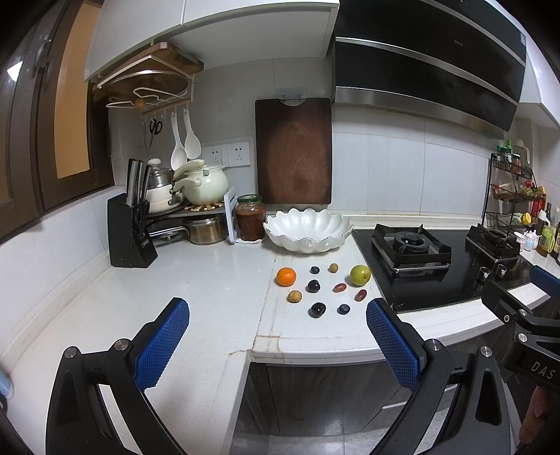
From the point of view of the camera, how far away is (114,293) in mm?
450

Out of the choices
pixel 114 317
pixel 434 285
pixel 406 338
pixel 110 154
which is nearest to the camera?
pixel 406 338

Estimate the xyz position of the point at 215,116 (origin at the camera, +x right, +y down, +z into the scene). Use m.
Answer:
(-0.237, -0.462, 0.704)

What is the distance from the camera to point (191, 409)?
8.29 inches

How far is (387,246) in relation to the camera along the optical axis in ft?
1.782

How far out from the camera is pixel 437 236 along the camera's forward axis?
66.8 cm

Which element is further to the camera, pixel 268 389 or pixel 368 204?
pixel 368 204

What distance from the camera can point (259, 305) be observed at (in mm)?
432

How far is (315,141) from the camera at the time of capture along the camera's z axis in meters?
0.690

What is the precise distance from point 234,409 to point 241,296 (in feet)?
0.851

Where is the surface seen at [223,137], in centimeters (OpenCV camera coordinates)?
(-20.3, -37.9, 73.6)

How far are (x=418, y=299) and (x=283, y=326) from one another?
0.300m

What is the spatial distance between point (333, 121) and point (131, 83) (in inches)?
26.37

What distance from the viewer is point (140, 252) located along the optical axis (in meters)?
0.558

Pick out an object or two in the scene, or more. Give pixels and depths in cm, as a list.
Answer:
- hob (438, 266): 47.6 cm
- knife block (130, 231): 52.6 cm
- counter (210, 280): 52.1 cm
- white bowl (308, 229): 77.6 cm

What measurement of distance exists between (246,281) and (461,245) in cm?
77.4

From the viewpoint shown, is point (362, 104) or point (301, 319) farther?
point (362, 104)

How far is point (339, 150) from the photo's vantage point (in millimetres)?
720
